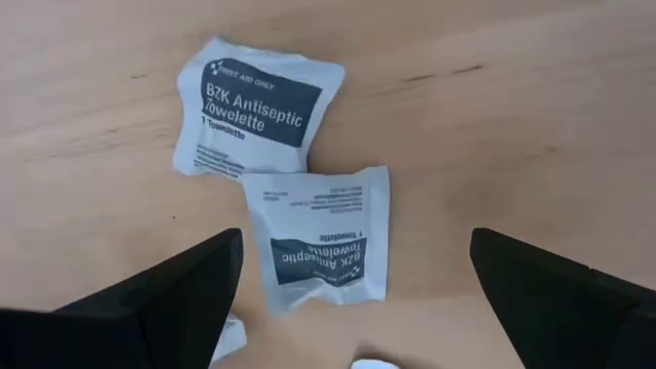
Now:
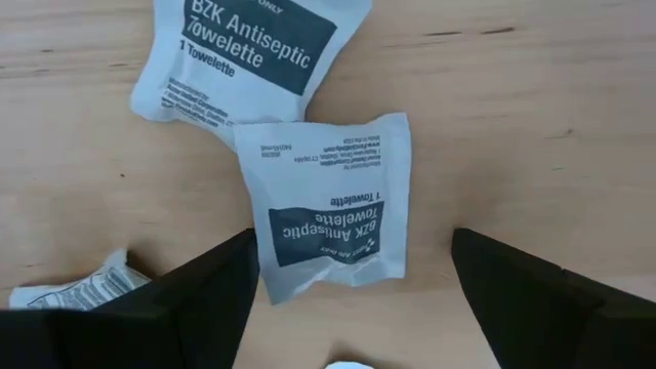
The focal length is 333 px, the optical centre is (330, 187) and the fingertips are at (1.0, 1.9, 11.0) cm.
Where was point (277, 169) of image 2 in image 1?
[276, 210]
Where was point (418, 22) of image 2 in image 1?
[393, 71]
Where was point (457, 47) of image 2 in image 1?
[432, 88]
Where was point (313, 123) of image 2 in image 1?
[306, 173]
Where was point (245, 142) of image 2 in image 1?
[251, 188]
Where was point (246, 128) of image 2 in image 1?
[251, 177]
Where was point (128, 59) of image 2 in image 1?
[168, 130]
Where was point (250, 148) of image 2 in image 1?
[254, 193]
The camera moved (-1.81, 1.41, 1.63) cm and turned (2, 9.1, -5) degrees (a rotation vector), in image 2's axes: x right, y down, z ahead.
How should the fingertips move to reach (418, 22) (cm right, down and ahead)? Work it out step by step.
Same point in image 1: (393, 71)
Lens distortion: small
Without the rotation = (393, 71) rotated by (-2, -9.1, 5) degrees = (348, 89)
Disparity in x = 348 − 418 = -70 px
Pixels from centre = 348 − 330 = 18 px
Depth = (focal length × move right − pixels from centre × move ahead) / disparity = (333 × (-1.81) − 18 × 1.63) / (-70) = (-602.73 − 29.34) / (-70) = -632.07 / (-70) = 9.0 cm
Right of the camera = (x − centre x) × depth / focal length = (418 − 330) × 9.0 / 333 = 2.4 cm
Down from the camera = (y − centre y) × depth / focal length = (22 − 187) × 9.0 / 333 = -4.5 cm
From the fingertips = (right, down, depth) − fingertips = (2.4, -4.5, 9.0) − (1.0, 1.9, 11.0) = (1.4, -6.4, -2.0) cm
Between the fingers? no
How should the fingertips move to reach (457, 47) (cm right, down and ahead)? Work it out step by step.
Same point in image 1: (432, 88)
Lens distortion: small
Without the rotation = (432, 88) rotated by (-2, -9.1, 5) degrees = (383, 110)
Disparity in x = 383 − 457 = -74 px
Pixels from centre = 383 − 330 = 53 px
Depth = (focal length × move right − pixels from centre × move ahead) / disparity = (333 × (-1.81) − 53 × 1.63) / (-74) = (-602.73 − 86.39) / (-74) = -689.12 / (-74) = 9.3 cm
Right of the camera = (x − centre x) × depth / focal length = (457 − 330) × 9.3 / 333 = 3.5 cm
Down from the camera = (y − centre y) × depth / focal length = (47 − 187) × 9.3 / 333 = -3.9 cm
From the fingertips = (right, down, depth) − fingertips = (3.5, -3.9, 9.3) − (1.0, 1.9, 11.0) = (2.5, -5.8, -1.7) cm
Between the fingers? no
